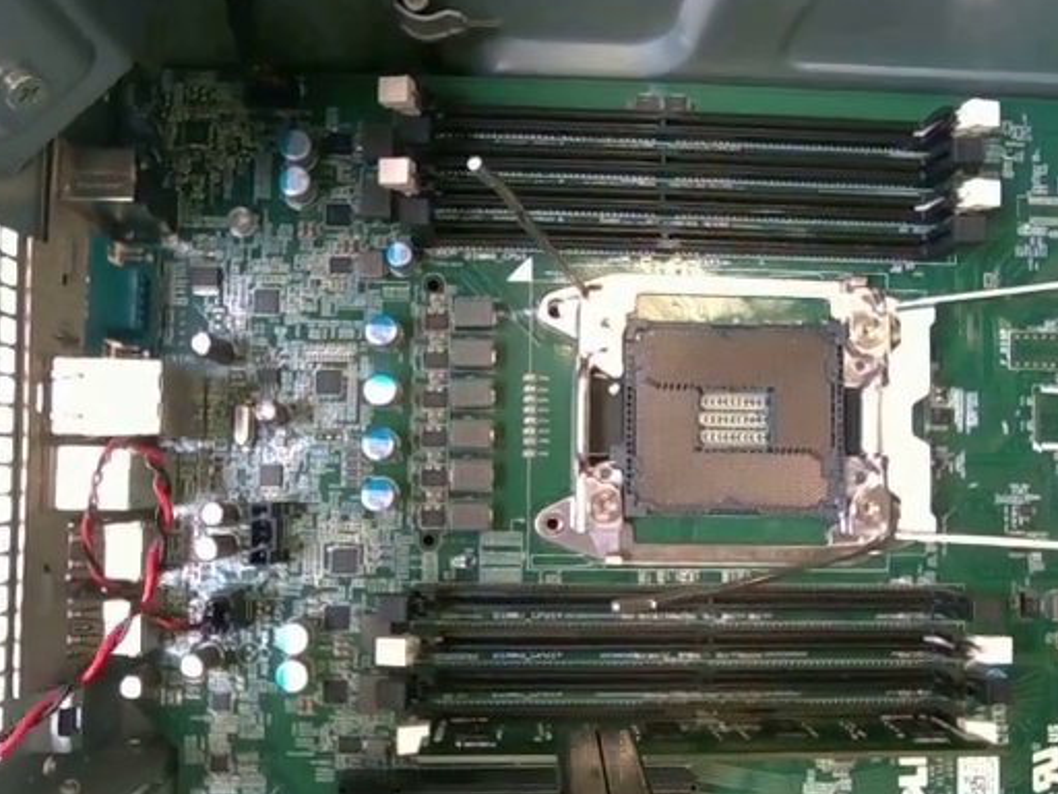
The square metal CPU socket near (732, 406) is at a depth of 217 mm.
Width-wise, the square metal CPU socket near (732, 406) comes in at 59 mm.
